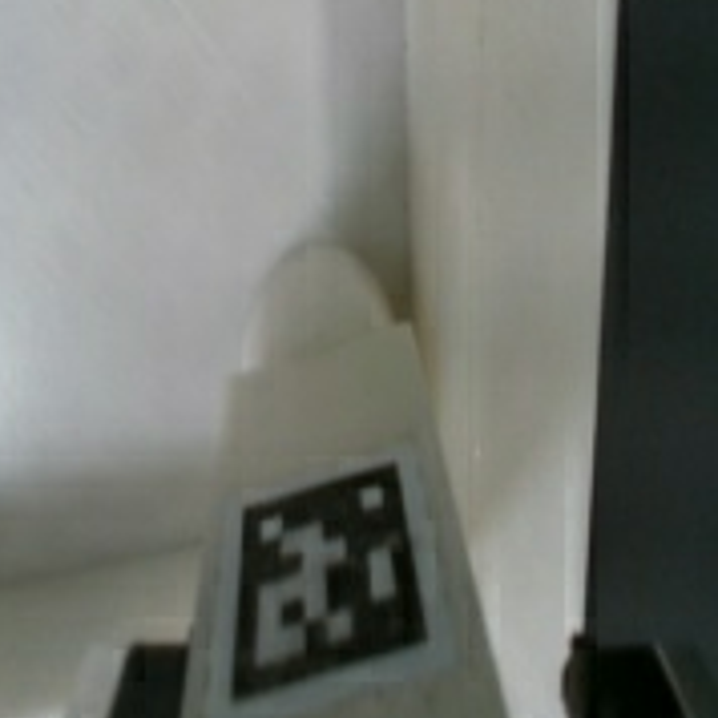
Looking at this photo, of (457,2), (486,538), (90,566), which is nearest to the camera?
(457,2)

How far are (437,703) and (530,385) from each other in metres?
0.055

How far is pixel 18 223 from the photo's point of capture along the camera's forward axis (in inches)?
4.66

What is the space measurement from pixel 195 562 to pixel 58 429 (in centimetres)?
3.2

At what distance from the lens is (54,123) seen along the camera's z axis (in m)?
0.115

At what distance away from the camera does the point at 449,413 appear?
0.351 ft

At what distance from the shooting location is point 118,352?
0.126 metres

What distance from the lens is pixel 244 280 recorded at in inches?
4.94

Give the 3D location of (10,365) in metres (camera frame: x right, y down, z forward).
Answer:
(-0.069, 0.001, 0.125)

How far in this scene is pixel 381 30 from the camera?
117mm

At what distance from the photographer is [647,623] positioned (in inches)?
6.20

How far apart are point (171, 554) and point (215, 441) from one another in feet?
0.057

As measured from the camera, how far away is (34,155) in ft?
0.380

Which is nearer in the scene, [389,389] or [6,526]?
[389,389]

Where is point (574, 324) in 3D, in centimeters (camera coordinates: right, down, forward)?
(3.5, -0.3, 10.5)

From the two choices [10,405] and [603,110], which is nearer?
[603,110]

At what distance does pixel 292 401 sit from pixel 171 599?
0.053 m

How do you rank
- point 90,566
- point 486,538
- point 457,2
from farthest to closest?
point 90,566 > point 486,538 > point 457,2

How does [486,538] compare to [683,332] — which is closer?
[486,538]

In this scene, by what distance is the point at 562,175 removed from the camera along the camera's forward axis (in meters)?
0.099

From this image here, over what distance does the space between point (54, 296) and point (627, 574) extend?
0.131 metres

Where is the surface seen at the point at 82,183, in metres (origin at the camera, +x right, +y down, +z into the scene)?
(-0.052, -0.018, 0.118)

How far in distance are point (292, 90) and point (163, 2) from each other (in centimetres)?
2.4
